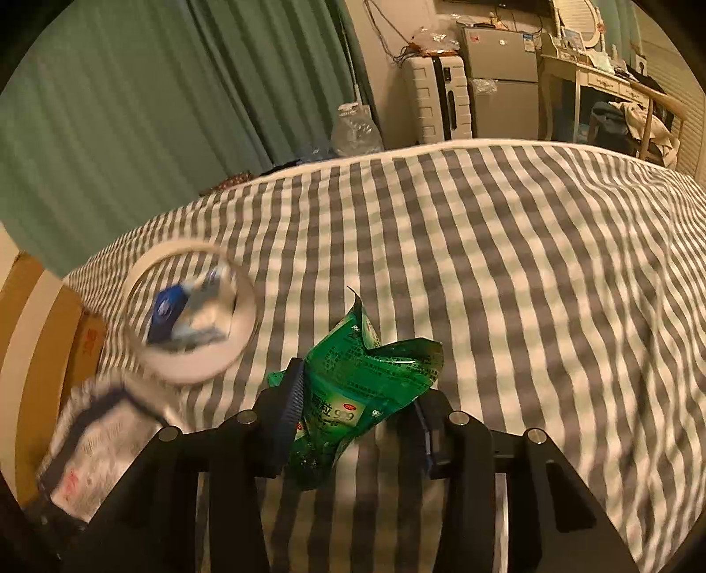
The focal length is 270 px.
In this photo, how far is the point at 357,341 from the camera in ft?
0.322

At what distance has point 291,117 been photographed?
1.473 m

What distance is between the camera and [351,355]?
9.7cm

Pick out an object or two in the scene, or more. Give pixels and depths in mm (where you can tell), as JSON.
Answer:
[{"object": "plastic bottle", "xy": [355, 132], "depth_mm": 1079}, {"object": "white tape roll", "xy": [190, 313]}, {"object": "green sachet", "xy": [362, 379], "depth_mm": 92}, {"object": "suitcase", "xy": [437, 97], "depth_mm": 981}]

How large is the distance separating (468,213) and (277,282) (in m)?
0.126

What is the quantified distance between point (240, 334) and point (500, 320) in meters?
0.139

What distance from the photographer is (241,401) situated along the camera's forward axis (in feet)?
0.415

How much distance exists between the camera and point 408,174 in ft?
0.583

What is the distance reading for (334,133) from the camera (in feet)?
3.769

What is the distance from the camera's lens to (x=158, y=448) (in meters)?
0.054

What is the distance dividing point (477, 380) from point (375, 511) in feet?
0.231

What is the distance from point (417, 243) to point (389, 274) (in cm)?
2.5

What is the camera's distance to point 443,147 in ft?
0.616

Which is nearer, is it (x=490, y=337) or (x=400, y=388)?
(x=400, y=388)

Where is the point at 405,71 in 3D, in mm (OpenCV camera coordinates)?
(265, -1129, 1010)

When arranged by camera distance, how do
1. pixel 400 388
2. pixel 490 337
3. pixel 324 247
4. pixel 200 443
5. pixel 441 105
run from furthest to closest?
1. pixel 441 105
2. pixel 324 247
3. pixel 490 337
4. pixel 400 388
5. pixel 200 443

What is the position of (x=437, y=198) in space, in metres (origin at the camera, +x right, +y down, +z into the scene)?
(0.054, -0.061, 0.160)

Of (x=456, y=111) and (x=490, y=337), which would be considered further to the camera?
(x=456, y=111)
